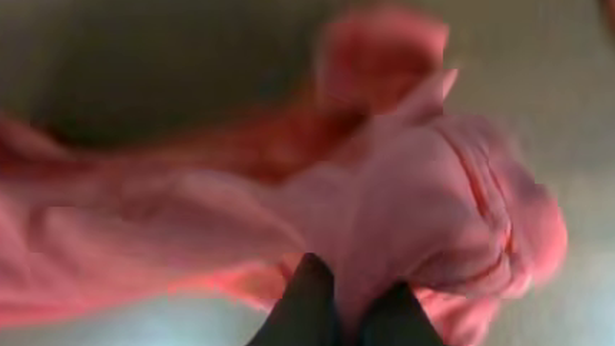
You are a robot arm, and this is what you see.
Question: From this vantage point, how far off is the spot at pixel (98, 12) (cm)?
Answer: roughly 55.3 cm

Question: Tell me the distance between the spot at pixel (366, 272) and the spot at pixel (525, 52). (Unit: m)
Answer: roughly 0.376 m

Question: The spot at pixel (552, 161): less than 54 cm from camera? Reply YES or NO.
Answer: YES

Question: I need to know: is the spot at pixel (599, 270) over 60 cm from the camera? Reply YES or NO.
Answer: NO

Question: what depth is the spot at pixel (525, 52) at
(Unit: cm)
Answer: roughly 38.7 cm

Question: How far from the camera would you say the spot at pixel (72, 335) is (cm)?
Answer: roughly 58.7 cm

